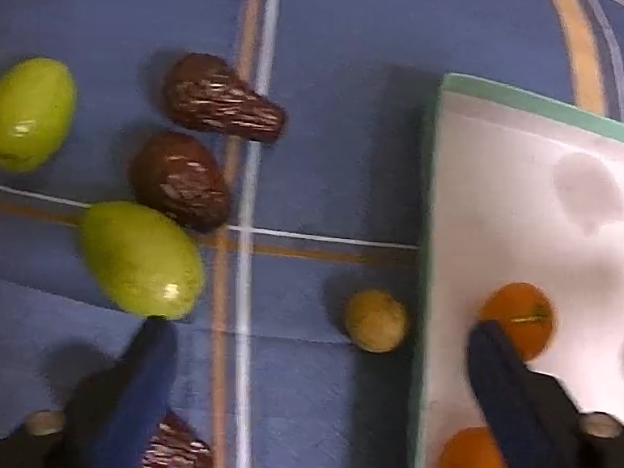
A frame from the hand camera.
Shove the small yellow fruit @ <374, 316> toward the wrinkled dark brown avocado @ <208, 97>: does it go left or right in this picture?
1) left
2) right
Answer:
1) left
If this photo were mirrored by mistake, on which side of the small yellow fruit @ <374, 316> would the wrinkled dark brown avocado appear, left or right?
1) right
2) left
Answer:
1) right
In OpenGL-style texture coordinates with v = 0 at the bottom of the image, which has the smaller v, the small yellow fruit @ <374, 316> or the wrinkled dark brown avocado?
1) the wrinkled dark brown avocado
2) the small yellow fruit
Answer:
2) the small yellow fruit
Taking the top-left corner as the origin, which would have the minimum y pixel coordinate, the small yellow fruit @ <374, 316> or the wrinkled dark brown avocado?
1) the wrinkled dark brown avocado
2) the small yellow fruit
Answer:
1) the wrinkled dark brown avocado
